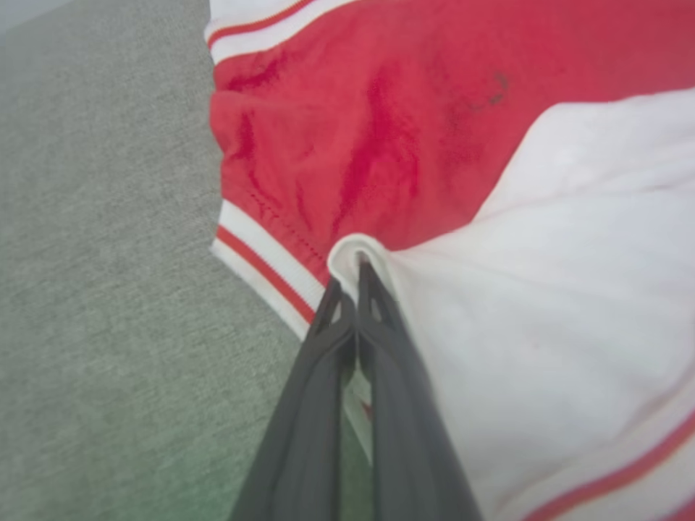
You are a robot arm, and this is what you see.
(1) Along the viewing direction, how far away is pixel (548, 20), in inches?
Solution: 5.1
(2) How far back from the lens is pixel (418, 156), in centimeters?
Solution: 11.0
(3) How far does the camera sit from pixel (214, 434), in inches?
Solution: 3.8
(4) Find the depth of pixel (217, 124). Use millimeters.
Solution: 122
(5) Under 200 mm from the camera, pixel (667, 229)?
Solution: Yes
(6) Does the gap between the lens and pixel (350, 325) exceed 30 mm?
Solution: Yes
